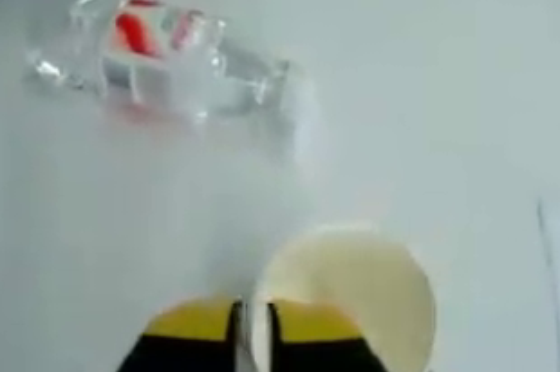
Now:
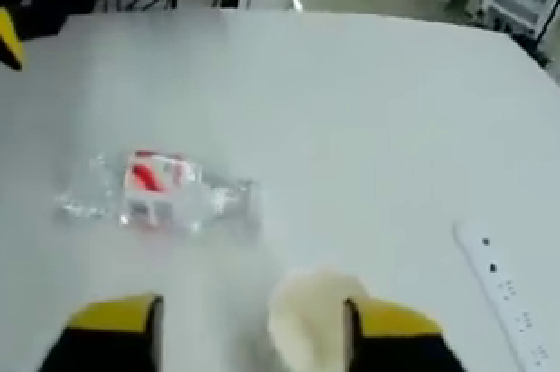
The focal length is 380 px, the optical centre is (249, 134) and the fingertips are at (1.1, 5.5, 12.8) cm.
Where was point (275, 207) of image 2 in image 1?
[322, 111]
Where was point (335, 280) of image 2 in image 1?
[374, 247]
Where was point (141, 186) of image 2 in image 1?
[127, 47]
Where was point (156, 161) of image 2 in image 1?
[155, 13]
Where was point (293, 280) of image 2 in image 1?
[314, 233]
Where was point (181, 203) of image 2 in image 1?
[182, 76]
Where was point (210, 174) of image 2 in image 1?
[235, 45]
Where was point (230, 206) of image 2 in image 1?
[254, 95]
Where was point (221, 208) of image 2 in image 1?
[241, 95]
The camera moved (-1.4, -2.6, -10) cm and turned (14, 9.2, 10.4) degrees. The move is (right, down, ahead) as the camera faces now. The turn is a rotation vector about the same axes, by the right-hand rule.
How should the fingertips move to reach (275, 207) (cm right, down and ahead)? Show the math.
Match in image 1: (322, 111)
Lens distortion: small
Without the rotation = (322, 111) rotated by (-14, -9.2, -10.4) degrees = (264, 197)
Parallax in x = 264 - 275 = -11 px
Pixels from centre = 264 - 249 = 15 px
Depth = (focal length · move right - pixels from centre · move ahead) / parallax = (380 · (-1.4) - 15 · (-10)) / (-11) = (-532 - (-150)) / (-11) = -382 / (-11) = 34.7 cm
Right of the camera = (x - centre x) · depth / focal length = (275 - 249) · 34.7 / 380 = 2.4 cm
Down from the camera = (y - centre y) · depth / focal length = (207 - 134) · 34.7 / 380 = 6.7 cm
From the fingertips = (right, down, depth) - fingertips = (2.4, 6.7, 34.7) - (1.1, 5.5, 12.8) = (1.3, 1.2, 21.9) cm
Would the fingertips close on that exact spot? no
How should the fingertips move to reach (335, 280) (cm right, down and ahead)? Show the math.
Match in image 1: (374, 247)
Lens distortion: too large to triangulate
Depth by eye ≈ 22.4 cm
Right of the camera ≈ 5.4 cm
Down from the camera ≈ 9.3 cm
From the fingertips = (right, down, depth) - fingertips = (5.4, 9.3, 22.4) - (1.1, 5.5, 12.8) = (4.3, 3.8, 9.6) cm
Would the fingertips close on that exact spot? no
